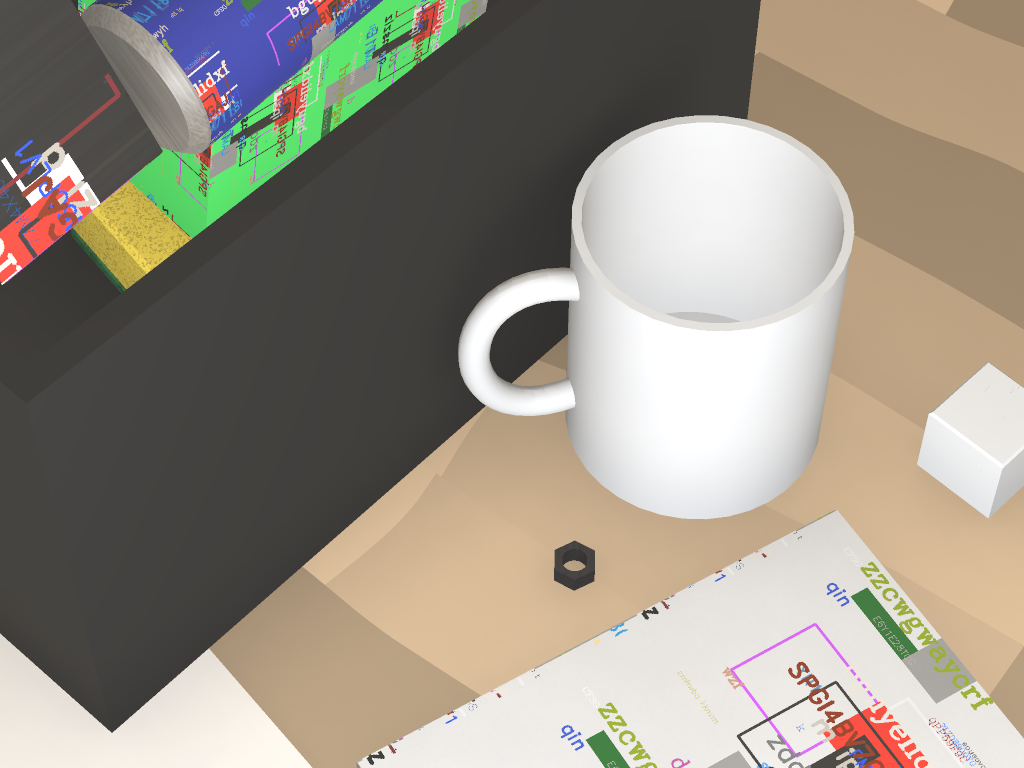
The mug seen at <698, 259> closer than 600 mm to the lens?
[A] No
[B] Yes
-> [A]
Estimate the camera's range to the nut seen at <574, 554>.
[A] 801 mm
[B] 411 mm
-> [A]
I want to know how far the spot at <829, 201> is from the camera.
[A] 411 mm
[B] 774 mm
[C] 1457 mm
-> [B]
